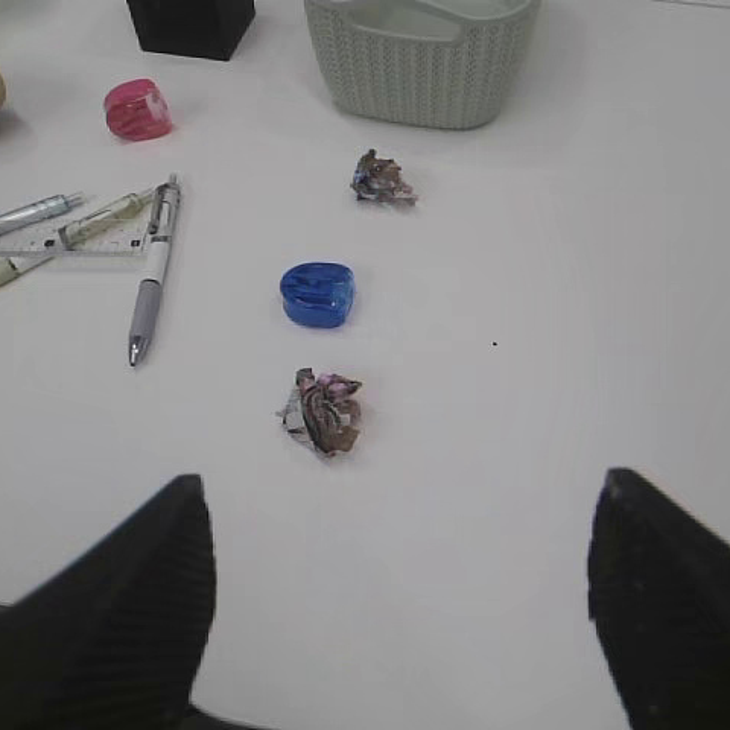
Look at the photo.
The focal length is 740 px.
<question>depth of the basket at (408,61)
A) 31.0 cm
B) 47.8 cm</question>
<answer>B) 47.8 cm</answer>
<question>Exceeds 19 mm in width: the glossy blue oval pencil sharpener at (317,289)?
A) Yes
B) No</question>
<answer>A) Yes</answer>
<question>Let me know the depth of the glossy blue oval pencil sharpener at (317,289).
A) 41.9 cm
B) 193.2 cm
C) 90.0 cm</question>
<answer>A) 41.9 cm</answer>
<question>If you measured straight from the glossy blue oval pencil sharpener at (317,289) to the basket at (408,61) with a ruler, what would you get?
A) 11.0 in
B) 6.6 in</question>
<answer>B) 6.6 in</answer>
